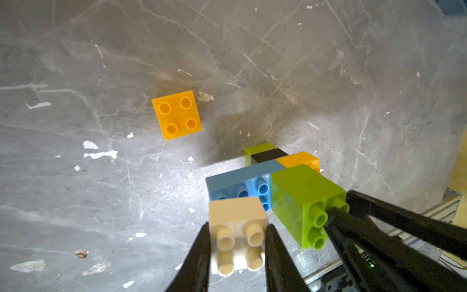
Input: Where does the yellow lego brick seen at <175, 108> sit, left or right, with respect to the gripper?
Output: In the photo, the yellow lego brick seen at <175, 108> is found to the left of the gripper.
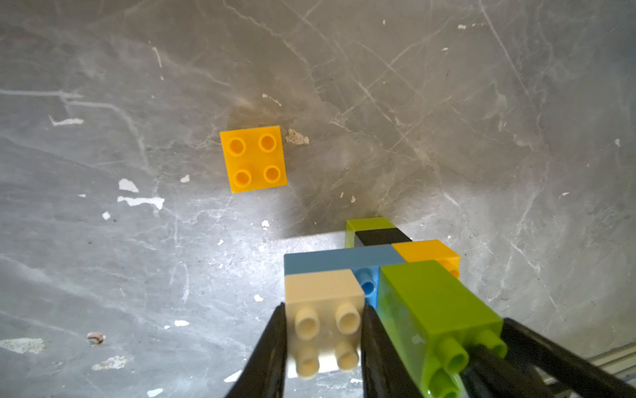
Input: Where does the blue brick seen at <363, 260> sit, left or right, with respect to the gripper?
Output: In the photo, the blue brick seen at <363, 260> is found to the right of the gripper.
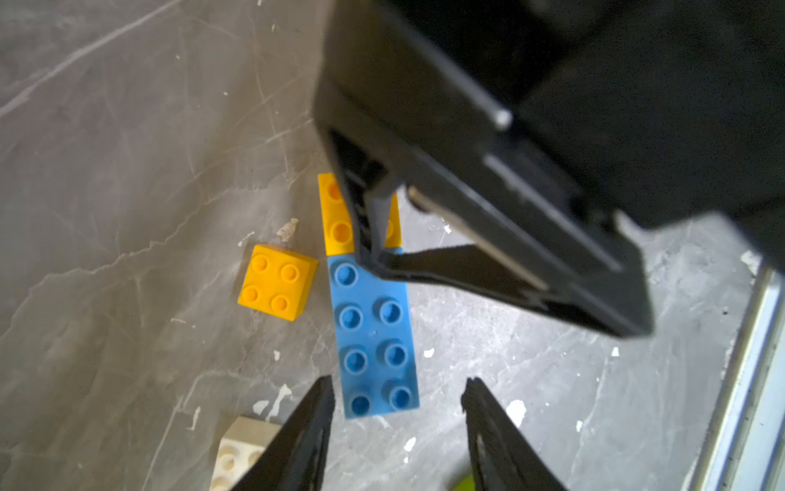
Input: Where does the yellow square seen at <279, 277> sit, left or right, with respect to the gripper?
Output: In the photo, the yellow square seen at <279, 277> is found to the left of the gripper.
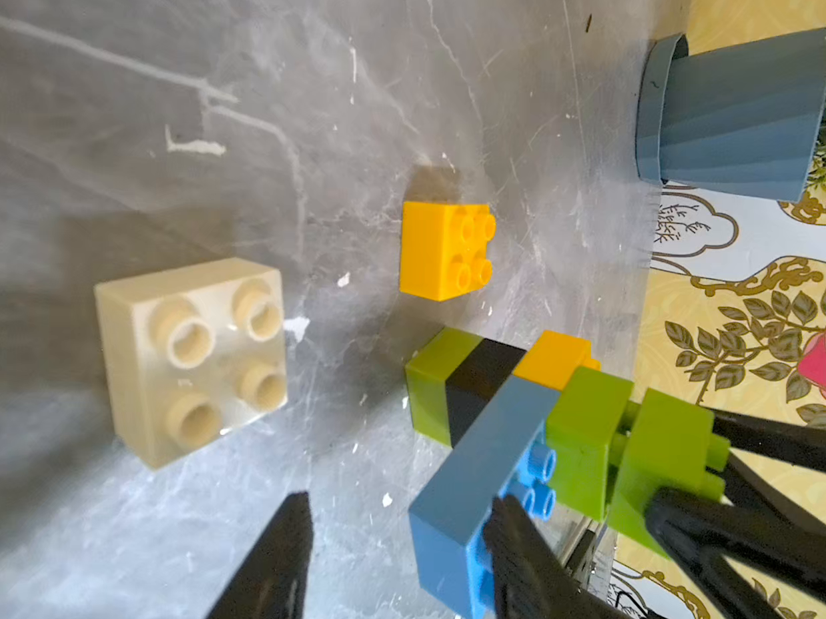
Input: Where does the blue brick seen at <500, 460> sit, left or right, with respect to the gripper?
Output: In the photo, the blue brick seen at <500, 460> is found to the right of the gripper.
